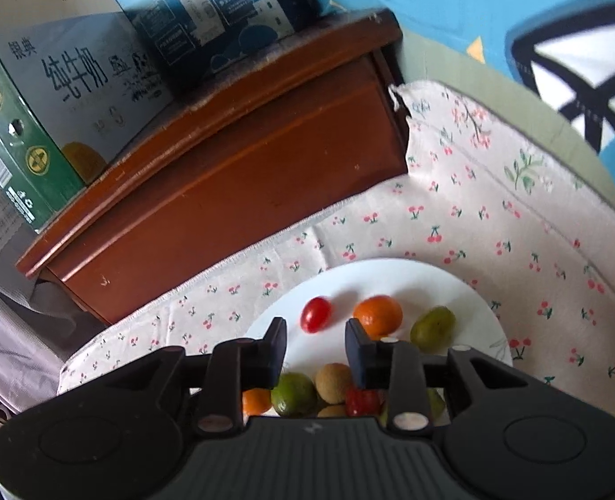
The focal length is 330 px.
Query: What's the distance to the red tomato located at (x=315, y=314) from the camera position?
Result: Roughly 9 in.
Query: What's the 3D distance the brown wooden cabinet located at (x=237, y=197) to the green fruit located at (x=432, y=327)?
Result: 9 in
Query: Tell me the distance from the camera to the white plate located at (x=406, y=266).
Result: The white plate located at (x=406, y=266) sits about 9 in away.
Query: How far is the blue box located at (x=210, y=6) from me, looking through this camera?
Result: The camera is 14 in from the blue box located at (x=210, y=6).
